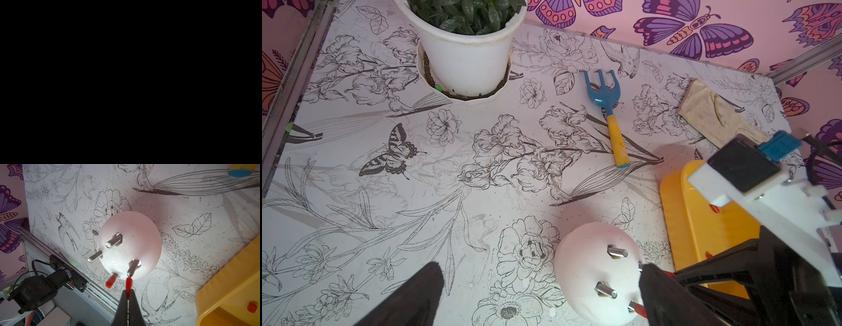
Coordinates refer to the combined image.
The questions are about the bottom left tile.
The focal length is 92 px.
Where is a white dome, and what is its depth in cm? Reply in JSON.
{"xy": [130, 229], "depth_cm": 12.3}
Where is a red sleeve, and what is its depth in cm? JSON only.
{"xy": [111, 281], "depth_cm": 12.8}
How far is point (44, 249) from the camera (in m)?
0.413
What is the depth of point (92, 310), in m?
0.418
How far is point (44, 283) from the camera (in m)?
0.300
